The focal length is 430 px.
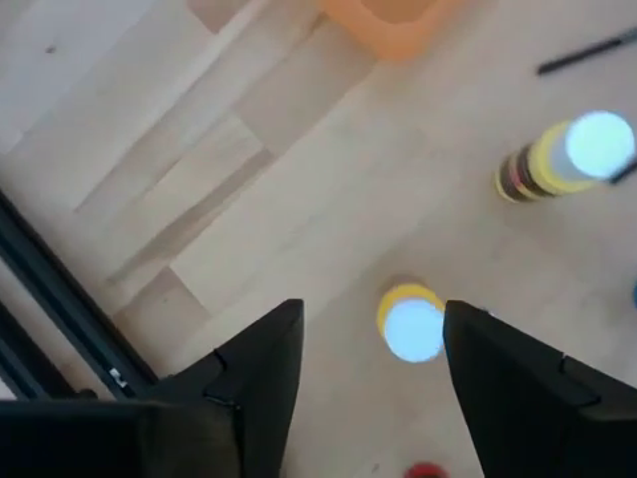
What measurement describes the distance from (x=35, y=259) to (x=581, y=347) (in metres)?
0.36

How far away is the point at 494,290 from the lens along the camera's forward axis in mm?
271

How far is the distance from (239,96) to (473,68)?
0.15 m

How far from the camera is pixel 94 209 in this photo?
0.31 meters

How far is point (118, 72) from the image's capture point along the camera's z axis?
307 millimetres

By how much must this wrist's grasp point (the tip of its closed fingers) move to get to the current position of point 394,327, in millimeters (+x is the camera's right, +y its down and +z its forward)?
(19, 18, 75)

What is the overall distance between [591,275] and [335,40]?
22.4 cm

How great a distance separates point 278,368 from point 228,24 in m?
0.28

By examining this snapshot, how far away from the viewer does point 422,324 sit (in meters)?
0.18

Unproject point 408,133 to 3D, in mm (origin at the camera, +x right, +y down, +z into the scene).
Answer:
(58, -69, 279)

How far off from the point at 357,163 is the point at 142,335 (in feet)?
0.63

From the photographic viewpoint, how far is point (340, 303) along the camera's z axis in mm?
285

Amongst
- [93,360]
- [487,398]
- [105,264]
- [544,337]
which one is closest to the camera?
[487,398]

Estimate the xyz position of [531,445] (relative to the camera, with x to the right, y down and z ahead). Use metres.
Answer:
(0.034, 0.033, 0.066)

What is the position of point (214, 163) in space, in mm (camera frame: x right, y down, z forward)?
(-71, -51, 297)

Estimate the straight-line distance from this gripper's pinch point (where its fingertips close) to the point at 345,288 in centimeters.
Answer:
17.6

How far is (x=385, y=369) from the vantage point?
0.28m

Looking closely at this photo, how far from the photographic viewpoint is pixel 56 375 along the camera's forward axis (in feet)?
1.01

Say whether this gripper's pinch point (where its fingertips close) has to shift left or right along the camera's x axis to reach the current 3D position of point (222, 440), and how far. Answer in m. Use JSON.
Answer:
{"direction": "left", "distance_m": 0.026}

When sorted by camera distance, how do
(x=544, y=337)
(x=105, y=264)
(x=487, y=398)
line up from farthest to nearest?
(x=105, y=264), (x=544, y=337), (x=487, y=398)

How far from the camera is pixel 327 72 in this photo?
11.26 inches

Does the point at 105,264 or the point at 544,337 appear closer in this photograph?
the point at 544,337

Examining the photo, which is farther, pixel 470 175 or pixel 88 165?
pixel 88 165

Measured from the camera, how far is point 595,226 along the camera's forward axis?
0.26 m

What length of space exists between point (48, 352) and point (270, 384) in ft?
1.01

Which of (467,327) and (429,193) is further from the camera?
(429,193)

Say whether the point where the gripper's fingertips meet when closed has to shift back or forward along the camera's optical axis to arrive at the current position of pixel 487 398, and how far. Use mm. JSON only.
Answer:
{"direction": "back", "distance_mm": 28}
